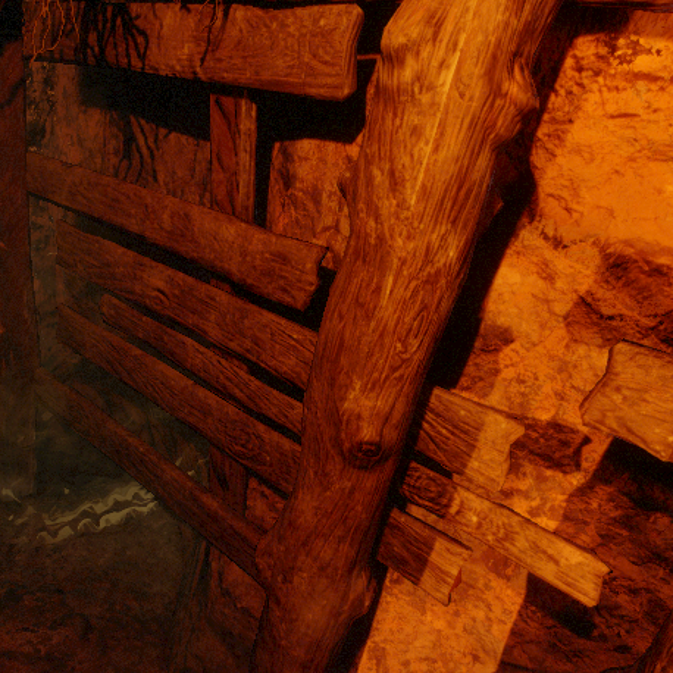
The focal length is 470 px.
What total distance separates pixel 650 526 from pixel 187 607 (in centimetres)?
229

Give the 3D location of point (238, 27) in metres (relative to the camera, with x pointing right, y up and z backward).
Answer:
(-0.35, 1.09, -1.76)

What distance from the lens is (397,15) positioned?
1.12 metres

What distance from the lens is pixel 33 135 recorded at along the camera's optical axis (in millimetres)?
3469

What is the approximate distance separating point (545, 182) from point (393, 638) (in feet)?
6.63

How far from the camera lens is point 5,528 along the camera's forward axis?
9.94 feet

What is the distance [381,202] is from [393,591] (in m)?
1.75

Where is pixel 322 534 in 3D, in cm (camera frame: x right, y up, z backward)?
(-5, -66, -152)

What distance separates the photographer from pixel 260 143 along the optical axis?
2.29 metres

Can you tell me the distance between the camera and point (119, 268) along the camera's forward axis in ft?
7.89

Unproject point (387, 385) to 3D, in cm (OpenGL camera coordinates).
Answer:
(14, -14, -132)

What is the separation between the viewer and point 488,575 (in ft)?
6.51

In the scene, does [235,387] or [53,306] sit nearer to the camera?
[235,387]

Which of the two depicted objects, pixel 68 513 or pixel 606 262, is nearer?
pixel 606 262

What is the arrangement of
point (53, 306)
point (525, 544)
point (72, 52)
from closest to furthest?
point (525, 544) → point (72, 52) → point (53, 306)

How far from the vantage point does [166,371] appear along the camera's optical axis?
2.31 metres

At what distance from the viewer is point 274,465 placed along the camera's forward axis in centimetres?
197

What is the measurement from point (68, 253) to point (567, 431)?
8.76 feet

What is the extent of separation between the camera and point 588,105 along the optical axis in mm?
1350

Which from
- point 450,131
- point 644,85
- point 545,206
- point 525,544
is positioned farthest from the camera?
point 545,206

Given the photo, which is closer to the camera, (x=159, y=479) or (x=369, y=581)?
(x=369, y=581)

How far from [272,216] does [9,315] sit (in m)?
1.93

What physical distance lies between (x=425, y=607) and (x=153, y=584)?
1.87 metres
